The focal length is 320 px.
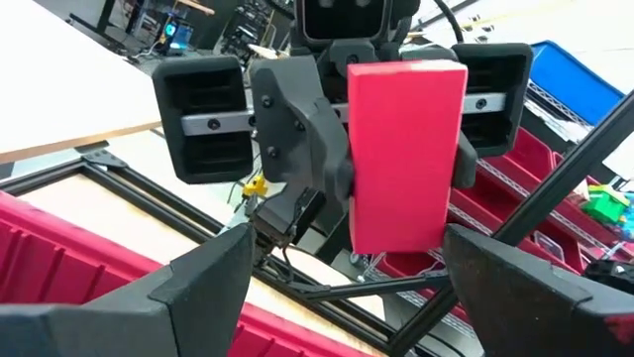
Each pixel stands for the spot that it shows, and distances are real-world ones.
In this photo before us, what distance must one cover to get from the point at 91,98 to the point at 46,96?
0.101m

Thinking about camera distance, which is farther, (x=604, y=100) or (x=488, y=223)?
(x=488, y=223)

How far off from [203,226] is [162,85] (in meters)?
0.565

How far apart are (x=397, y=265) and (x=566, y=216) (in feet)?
3.616

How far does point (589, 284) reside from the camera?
65mm

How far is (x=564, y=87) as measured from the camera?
1.641 meters

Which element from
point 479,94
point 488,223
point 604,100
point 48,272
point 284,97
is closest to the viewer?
point 284,97

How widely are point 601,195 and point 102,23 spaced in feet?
15.627

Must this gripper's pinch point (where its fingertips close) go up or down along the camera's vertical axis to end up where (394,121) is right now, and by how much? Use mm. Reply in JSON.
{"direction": "up", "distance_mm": 37}

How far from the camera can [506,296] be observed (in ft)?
0.246

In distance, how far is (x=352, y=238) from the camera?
11.6 centimetres

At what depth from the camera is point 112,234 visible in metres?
0.529

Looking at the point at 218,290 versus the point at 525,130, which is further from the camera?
the point at 525,130

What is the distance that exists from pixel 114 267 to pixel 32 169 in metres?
0.423

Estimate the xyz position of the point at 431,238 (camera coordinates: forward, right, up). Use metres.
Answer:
(0.110, 0.038, -0.020)

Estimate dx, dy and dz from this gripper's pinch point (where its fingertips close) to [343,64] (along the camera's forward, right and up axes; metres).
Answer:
(0.058, 0.002, 0.080)

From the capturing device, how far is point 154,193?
661mm

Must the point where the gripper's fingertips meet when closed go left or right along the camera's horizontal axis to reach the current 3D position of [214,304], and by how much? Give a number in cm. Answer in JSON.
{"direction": "left", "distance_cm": 3.5}

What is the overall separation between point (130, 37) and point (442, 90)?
4.646m

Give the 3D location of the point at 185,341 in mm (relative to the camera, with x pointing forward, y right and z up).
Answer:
(64, -27, -32)

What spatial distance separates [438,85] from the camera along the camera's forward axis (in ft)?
0.298

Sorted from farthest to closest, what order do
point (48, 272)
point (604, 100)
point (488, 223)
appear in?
point (488, 223), point (604, 100), point (48, 272)

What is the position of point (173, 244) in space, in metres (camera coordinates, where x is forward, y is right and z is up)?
(0.588, -0.269, -0.116)

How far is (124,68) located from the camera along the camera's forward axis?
1.015m

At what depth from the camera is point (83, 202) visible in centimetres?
54.8

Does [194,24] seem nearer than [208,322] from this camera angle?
No

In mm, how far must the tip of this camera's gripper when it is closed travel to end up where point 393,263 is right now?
2219
